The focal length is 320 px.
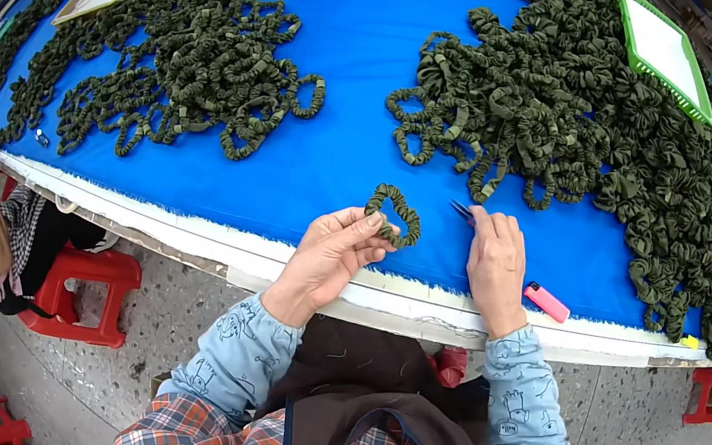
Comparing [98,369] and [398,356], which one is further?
[98,369]

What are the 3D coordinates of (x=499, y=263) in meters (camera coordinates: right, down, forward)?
(0.156, 0.045, 0.318)

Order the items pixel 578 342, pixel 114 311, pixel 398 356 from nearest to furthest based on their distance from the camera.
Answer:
1. pixel 578 342
2. pixel 398 356
3. pixel 114 311

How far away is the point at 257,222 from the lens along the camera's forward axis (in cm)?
38.5

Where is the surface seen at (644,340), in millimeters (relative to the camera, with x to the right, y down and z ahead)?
(505, 206, 349)

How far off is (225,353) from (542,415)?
35.8 centimetres

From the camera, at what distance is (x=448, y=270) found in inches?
14.72

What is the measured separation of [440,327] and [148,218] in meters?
0.418

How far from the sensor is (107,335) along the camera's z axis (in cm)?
92.9

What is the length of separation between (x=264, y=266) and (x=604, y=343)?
0.512 m

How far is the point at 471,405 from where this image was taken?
1.706 feet

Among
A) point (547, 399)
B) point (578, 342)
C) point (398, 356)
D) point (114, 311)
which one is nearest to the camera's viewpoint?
point (547, 399)

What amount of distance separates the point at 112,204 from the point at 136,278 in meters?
0.942

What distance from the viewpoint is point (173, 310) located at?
1075mm

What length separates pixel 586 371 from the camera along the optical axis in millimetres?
1074

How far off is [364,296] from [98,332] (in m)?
1.244

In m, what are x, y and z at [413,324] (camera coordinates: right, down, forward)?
(0.066, 0.120, 0.353)

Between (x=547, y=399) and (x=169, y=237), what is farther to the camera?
(x=169, y=237)

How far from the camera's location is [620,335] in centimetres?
35.0

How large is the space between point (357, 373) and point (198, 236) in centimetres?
32.6

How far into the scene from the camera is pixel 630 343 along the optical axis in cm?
34.8

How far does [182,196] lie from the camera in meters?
0.390

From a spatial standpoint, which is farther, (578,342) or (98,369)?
(98,369)
